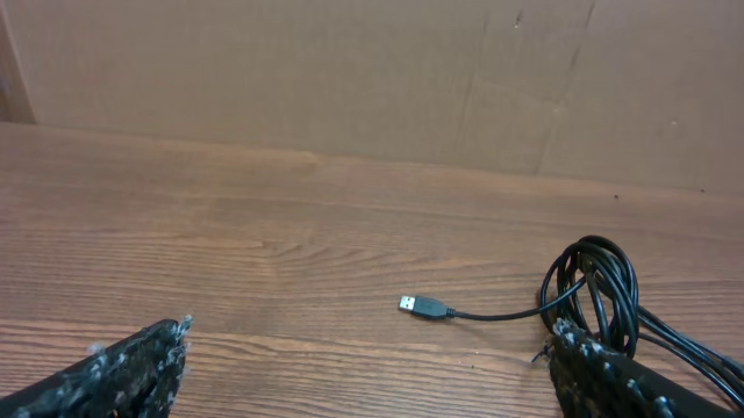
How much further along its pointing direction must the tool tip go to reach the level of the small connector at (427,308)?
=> 18.7cm
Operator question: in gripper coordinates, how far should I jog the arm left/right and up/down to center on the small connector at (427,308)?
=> Right by 4.7cm; down by 14.9cm
